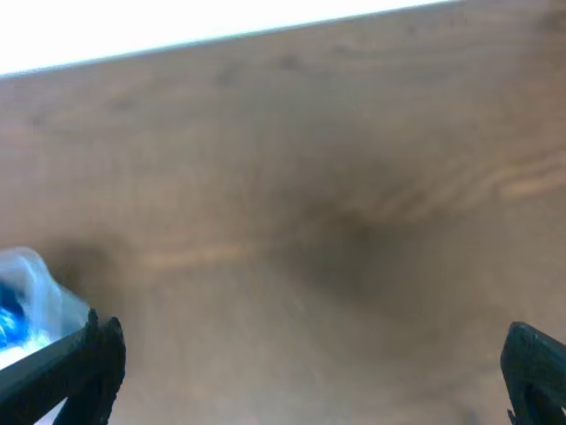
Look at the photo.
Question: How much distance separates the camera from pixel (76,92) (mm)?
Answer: about 521 mm

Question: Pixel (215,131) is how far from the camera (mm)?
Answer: about 470 mm

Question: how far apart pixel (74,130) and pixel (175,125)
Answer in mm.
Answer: about 123 mm

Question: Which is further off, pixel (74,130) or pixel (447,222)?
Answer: pixel (74,130)

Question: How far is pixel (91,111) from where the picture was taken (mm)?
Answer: about 502 mm

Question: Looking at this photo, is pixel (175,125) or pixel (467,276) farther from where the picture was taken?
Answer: pixel (175,125)

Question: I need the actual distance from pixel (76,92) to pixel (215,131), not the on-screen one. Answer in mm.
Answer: about 205 mm

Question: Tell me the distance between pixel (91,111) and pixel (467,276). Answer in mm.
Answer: about 484 mm

